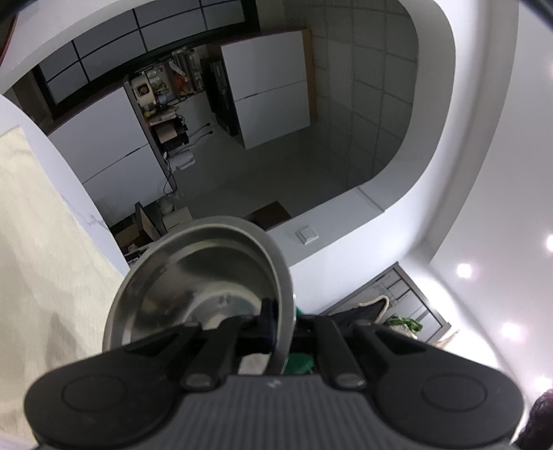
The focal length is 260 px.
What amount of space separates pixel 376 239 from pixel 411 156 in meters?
0.53

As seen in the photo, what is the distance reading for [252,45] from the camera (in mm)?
1436

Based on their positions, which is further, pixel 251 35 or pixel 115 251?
pixel 251 35

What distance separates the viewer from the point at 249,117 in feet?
6.17

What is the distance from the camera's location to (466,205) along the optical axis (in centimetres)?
129.4

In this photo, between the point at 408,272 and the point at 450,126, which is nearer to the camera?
the point at 450,126

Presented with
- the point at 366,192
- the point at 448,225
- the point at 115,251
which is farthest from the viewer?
the point at 448,225

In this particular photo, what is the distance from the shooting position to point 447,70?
75.9 centimetres

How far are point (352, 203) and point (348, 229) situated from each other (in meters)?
0.18

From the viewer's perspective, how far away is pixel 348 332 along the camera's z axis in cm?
9.3

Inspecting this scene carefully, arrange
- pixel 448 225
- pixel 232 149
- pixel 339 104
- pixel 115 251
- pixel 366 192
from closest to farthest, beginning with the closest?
pixel 115 251
pixel 366 192
pixel 448 225
pixel 339 104
pixel 232 149

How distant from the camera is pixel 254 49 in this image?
1.47 metres

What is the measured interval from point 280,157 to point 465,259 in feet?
7.04

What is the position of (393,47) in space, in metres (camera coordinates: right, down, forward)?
(0.723, -1.188, 1.069)

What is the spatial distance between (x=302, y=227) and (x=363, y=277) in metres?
0.74

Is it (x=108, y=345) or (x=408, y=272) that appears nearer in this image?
(x=108, y=345)

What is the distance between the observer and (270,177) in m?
2.69

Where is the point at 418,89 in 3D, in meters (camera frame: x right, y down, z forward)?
(0.746, -0.797, 0.977)

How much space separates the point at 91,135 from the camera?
122.5 centimetres

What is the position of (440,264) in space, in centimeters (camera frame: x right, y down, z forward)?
(132.9, 15.7, 171.6)

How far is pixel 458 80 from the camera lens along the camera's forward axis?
77.0cm

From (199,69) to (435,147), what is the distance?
1.81 meters

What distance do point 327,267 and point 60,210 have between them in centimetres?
126.0
